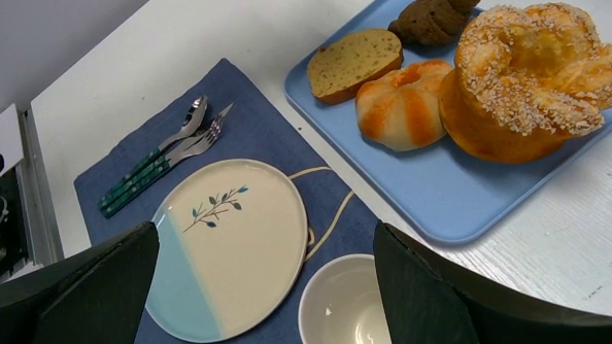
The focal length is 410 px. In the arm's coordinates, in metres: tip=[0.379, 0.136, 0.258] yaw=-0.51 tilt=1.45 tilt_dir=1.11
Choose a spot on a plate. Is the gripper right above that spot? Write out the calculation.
Plate: pixel (233, 224)
Where the gripper would land: (379, 341)
Error right in the picture ≈ -0.149 m
Error up in the picture ≈ 0.135 m
Picture right, in the arm's axes = (cos(yaw), sin(yaw)) = (cos(-0.51), sin(-0.51)) = (0.873, -0.488)
Picture up, in the arm's axes = (-sin(yaw), cos(yaw)) = (0.488, 0.873)
Move = error right · picture right + error up · picture up = -0.149 · (0.873, -0.488) + 0.135 · (0.488, 0.873) = (-0.064, 0.191) m
Target = tip + move = (0.379, 0.136) + (-0.064, 0.191) = (0.315, 0.327) m
Distance to move = √((-0.064)² + 0.191²) = 0.201 m
Lined up (within 0.02 m)? 0.201 ≥ 0.02, so no
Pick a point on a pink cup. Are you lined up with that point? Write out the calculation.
Pink cup: pixel (342, 327)
Where the gripper would land: (379, 341)
Error right in the picture ≈ -0.019 m
Error up in the picture ≈ 0.004 m
Picture right, in the arm's axes = (cos(yaw), sin(yaw)) = (cos(-0.51), sin(-0.51)) = (0.873, -0.488)
Picture up, in the arm's axes = (-sin(yaw), cos(yaw)) = (0.488, 0.873)
Move = error right · picture right + error up · picture up = -0.019 · (0.873, -0.488) + 0.004 · (0.488, 0.873) = (-0.015, 0.013) m
Target = tip + move = (0.379, 0.136) + (-0.015, 0.013) = (0.364, 0.149) m
Distance to move = √((-0.015)² + 0.013²) = 0.01985 m
Lined up (within 0.02 m)? 0.01985 < 0.02, so yes
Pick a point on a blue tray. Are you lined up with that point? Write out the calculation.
Blue tray: pixel (452, 195)
Where the gripper would land: (379, 341)
Error right in the picture ≈ 0.080 m
Error up in the picture ≈ 0.124 m
Picture right, in the arm's axes = (cos(yaw), sin(yaw)) = (cos(-0.51), sin(-0.51)) = (0.873, -0.488)
Picture up, in the arm's axes = (-sin(yaw), cos(yaw)) = (0.488, 0.873)
Move = error right · picture right + error up · picture up = 0.080 · (0.873, -0.488) + 0.124 · (0.488, 0.873) = (0.130, 0.069) m
Target = tip + move = (0.379, 0.136) + (0.130, 0.069) = (0.509, 0.205) m
Distance to move = √(0.130² + 0.069²) = 0.147 m
Lined up (within 0.02 m)? 0.147 ≥ 0.02, so no
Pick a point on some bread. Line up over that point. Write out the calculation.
Bread: pixel (366, 54)
Where the gripper would land: (379, 341)
Error right in the picture ≈ 0.024 m, ignoring height (the point only appears left of the landing spot because of the viewpoint)
Error up in the picture ≈ 0.307 m
Picture right, in the arm's axes = (cos(yaw), sin(yaw)) = (cos(-0.51), sin(-0.51)) = (0.873, -0.488)
Picture up, in the arm's axes = (-sin(yaw), cos(yaw)) = (0.488, 0.873)
Move = error right · picture right + error up · picture up = 0.024 · (0.873, -0.488) + 0.307 · (0.488, 0.873) = (0.171, 0.256) m
Target = tip + move = (0.379, 0.136) + (0.171, 0.256) = (0.550, 0.392) m
Distance to move = √(0.171² + 0.256²) = 0.308 m
Lined up already (within 0.02 m)? 0.308 ≥ 0.02, so no
